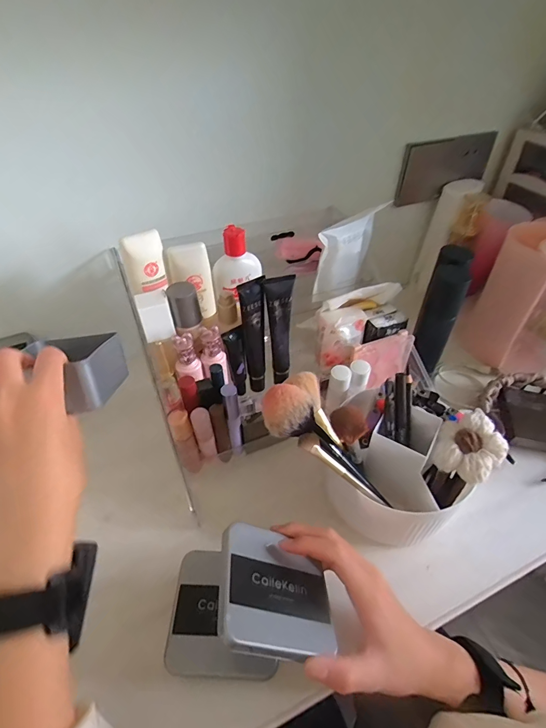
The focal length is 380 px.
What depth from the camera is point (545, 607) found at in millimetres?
1048

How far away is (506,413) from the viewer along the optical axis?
46.3 cm

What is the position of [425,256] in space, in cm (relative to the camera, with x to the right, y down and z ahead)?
(27.8, -19.5, 68.9)

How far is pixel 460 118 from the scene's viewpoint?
79.4 centimetres

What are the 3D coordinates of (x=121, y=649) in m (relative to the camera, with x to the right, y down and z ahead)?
(-0.129, 0.242, 0.320)

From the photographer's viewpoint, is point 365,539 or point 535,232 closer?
point 365,539

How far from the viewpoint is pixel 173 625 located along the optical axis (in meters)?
0.30

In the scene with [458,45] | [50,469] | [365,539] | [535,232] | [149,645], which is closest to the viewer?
[50,469]

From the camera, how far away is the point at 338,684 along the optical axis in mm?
242

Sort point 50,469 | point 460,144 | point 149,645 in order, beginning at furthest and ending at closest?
point 460,144 → point 149,645 → point 50,469

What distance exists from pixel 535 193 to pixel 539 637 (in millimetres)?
1109

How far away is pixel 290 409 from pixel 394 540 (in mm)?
192

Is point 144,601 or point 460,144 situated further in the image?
point 460,144

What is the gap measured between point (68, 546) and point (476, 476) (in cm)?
32.0

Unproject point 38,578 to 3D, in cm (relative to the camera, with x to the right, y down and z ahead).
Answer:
(-13.8, 12.7, 22.3)

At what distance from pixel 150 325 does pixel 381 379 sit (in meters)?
0.29

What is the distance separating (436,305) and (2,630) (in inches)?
18.21

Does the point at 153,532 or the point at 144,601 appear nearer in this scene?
the point at 144,601

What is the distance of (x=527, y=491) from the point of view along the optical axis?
426 millimetres

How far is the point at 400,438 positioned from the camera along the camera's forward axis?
369 millimetres

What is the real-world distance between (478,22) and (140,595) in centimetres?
90.3

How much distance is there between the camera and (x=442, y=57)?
27.60 inches

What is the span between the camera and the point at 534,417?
1.528ft
